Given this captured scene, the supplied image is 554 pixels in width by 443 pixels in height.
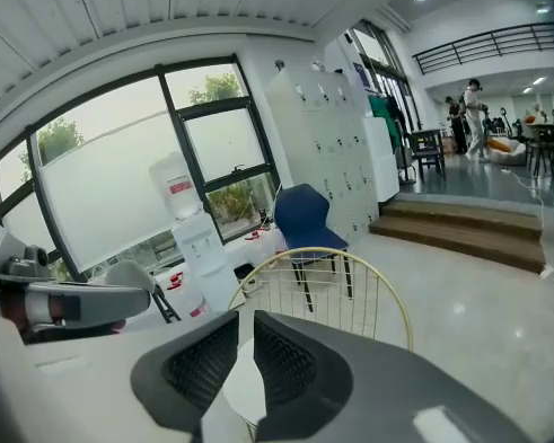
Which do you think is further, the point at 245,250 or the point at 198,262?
the point at 245,250

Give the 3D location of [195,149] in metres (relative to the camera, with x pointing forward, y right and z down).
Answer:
(1.566, -0.813, -0.761)

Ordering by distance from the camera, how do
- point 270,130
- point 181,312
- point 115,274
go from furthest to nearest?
point 270,130
point 181,312
point 115,274

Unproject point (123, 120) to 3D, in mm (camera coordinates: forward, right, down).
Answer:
(1144, -1458, -1053)

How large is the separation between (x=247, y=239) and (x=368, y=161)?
1560mm

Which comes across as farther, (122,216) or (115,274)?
(122,216)

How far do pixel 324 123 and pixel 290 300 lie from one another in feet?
5.069

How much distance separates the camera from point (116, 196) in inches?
47.92

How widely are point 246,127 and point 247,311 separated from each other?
1891 mm

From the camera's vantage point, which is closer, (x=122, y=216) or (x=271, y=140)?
(x=122, y=216)

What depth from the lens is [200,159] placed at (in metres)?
1.605

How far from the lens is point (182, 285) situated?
3.345 ft

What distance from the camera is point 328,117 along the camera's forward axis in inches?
57.94

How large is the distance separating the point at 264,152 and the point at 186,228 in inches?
52.05

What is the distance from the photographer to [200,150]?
5.218 ft

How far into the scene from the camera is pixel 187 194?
1080mm

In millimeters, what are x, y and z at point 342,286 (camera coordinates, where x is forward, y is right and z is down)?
(1277, 524, 503)

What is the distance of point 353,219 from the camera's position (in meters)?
1.778

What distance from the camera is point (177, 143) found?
4.766ft

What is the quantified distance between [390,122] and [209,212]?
9.233 feet

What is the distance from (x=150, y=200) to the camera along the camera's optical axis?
1.396 m

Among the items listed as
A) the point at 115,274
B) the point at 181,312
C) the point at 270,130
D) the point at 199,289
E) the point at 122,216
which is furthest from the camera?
the point at 270,130

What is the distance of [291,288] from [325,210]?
70.3 centimetres
